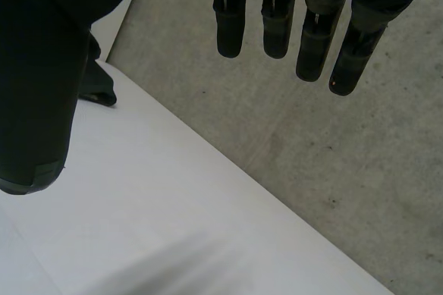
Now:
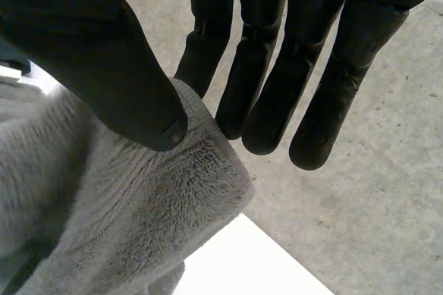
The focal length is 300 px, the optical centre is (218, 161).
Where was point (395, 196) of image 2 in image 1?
out of view
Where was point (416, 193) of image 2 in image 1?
out of view
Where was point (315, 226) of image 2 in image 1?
[424, 260]
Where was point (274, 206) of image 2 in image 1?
[371, 236]
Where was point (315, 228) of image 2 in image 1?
[424, 262]
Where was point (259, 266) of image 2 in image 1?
out of view
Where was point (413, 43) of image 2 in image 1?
out of view
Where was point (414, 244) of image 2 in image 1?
out of view
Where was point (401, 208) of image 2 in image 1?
out of view
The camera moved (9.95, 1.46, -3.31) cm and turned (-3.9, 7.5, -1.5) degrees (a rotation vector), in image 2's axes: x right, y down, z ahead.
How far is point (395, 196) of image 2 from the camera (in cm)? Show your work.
In image 1: out of view, so can't triangulate
Depth ≈ 61.0 cm
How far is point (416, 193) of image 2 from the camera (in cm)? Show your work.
In image 1: out of view, so can't triangulate
Depth ≈ 59.6 cm
